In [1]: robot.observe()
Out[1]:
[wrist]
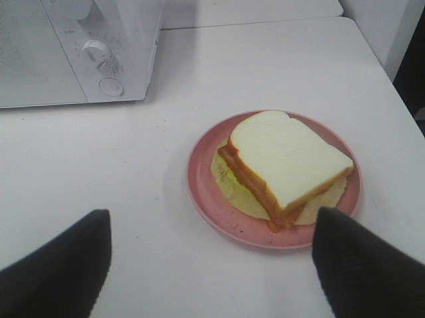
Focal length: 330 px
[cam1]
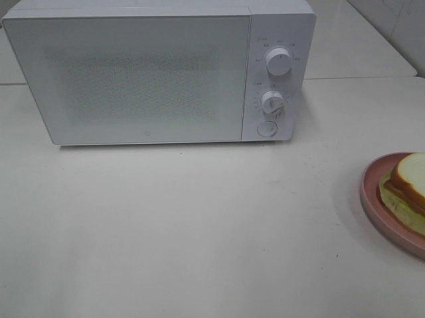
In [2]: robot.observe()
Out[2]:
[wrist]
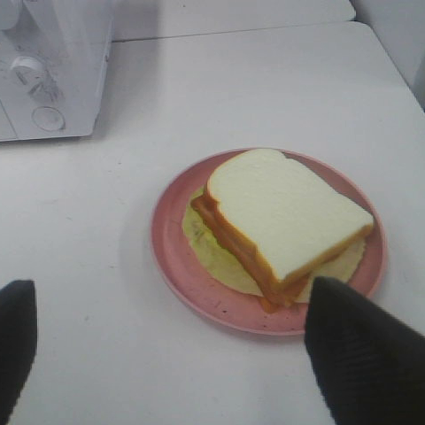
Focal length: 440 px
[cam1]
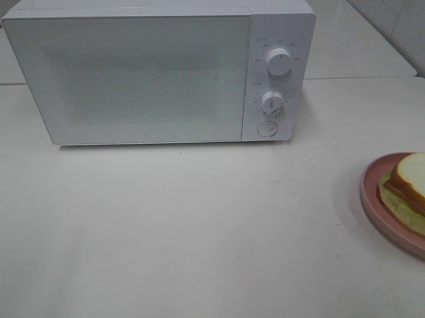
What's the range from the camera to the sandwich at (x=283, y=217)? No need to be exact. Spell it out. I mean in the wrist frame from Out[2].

Thirty-eight centimetres.

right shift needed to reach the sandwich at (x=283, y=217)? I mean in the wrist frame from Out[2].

Yes.

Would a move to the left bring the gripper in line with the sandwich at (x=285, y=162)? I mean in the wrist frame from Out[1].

No.

